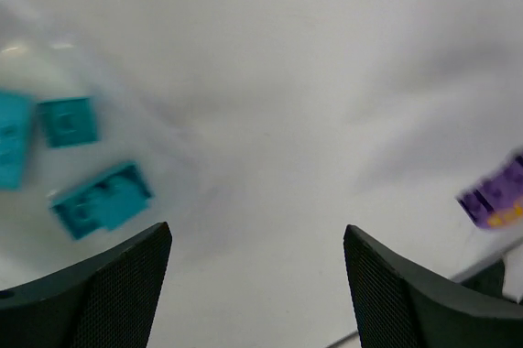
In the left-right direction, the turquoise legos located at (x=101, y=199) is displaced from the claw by 5 inches left.
